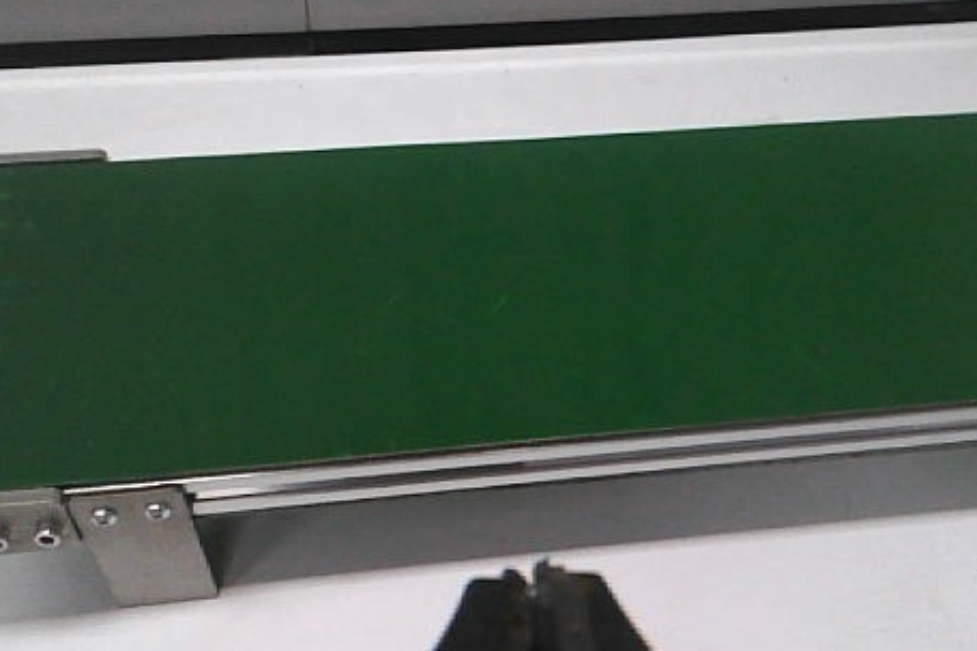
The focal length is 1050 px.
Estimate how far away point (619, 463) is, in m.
0.35
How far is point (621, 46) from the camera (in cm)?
59.6
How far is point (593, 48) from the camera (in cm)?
59.3
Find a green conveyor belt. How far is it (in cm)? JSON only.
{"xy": [132, 321], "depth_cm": 36.0}
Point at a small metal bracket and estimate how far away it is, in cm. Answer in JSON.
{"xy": [136, 531], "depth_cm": 33.4}
